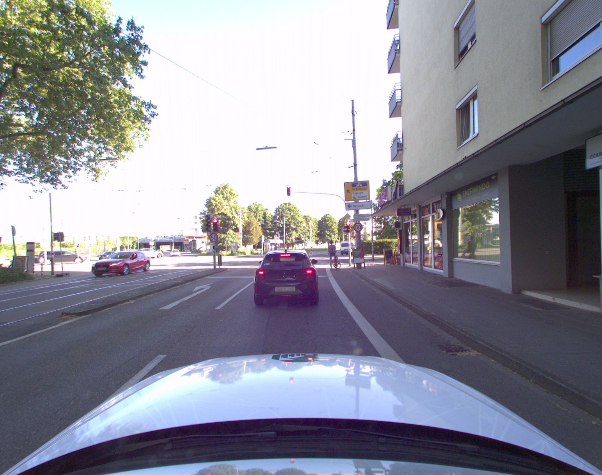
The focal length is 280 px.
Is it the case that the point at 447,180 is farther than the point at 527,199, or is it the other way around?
the point at 447,180

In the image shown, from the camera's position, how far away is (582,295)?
6086 millimetres

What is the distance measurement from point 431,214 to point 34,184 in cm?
2575

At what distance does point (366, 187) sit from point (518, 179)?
10588 millimetres

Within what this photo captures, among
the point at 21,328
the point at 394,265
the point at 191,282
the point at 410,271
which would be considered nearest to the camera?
the point at 21,328

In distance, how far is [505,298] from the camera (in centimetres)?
666

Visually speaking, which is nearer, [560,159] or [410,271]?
[560,159]

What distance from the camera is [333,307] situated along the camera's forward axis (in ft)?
22.6

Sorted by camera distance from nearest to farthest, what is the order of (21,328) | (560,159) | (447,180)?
1. (21,328)
2. (560,159)
3. (447,180)

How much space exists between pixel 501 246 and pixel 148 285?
12262 mm

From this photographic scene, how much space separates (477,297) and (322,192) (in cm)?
1515

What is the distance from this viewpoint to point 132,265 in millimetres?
17447

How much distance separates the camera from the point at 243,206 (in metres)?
61.8

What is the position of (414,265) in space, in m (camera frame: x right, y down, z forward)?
(5.95, 1.48, 15.08)

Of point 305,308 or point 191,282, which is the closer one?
point 305,308

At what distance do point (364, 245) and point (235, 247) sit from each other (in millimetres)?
28591

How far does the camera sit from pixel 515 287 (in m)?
7.21

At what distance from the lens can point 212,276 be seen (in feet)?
48.3

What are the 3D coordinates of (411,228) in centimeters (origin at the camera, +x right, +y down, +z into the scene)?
(589, -48, 1547)

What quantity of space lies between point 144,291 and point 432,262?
11.5m

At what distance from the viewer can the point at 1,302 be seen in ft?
27.1

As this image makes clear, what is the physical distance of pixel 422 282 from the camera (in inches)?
379

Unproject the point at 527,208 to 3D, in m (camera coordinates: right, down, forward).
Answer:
(5.62, -0.70, 7.26)
